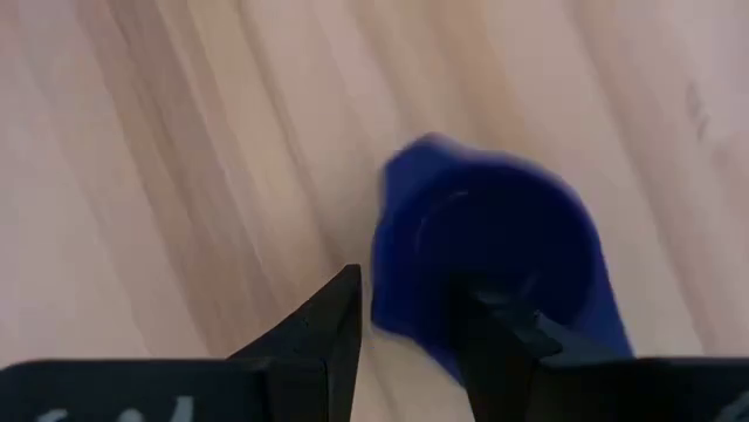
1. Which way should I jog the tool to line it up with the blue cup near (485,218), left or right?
right
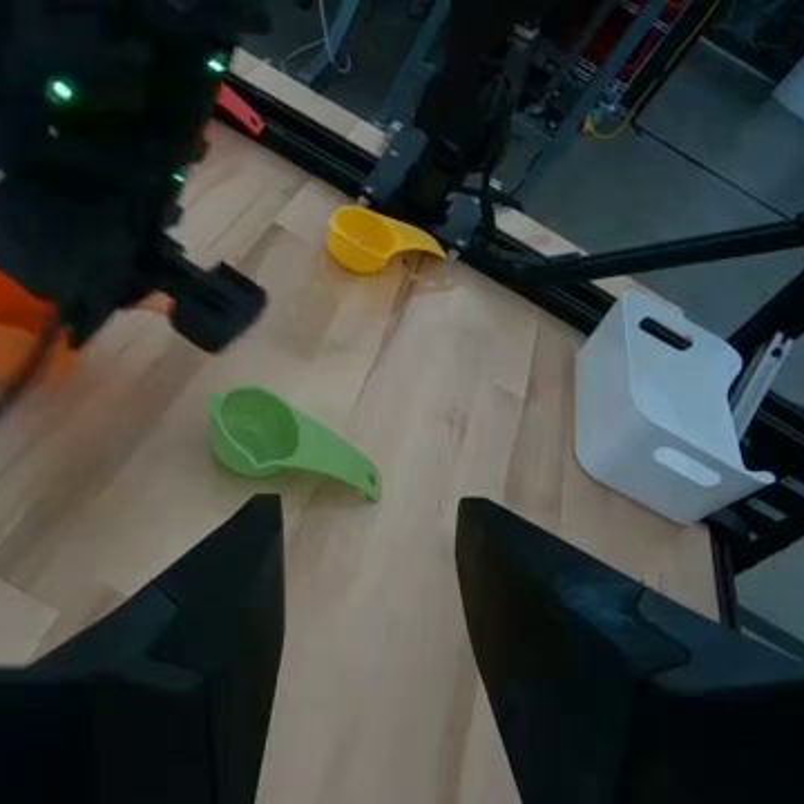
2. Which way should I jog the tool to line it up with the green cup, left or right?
left
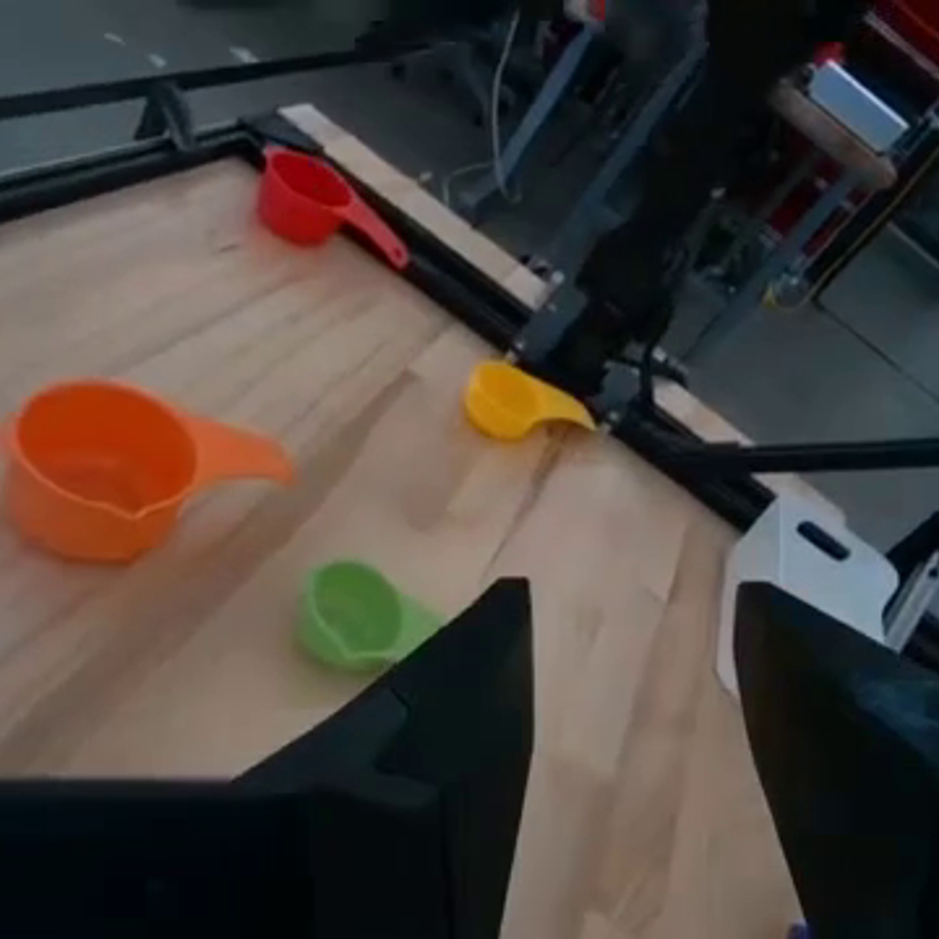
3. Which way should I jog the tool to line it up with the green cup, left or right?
left
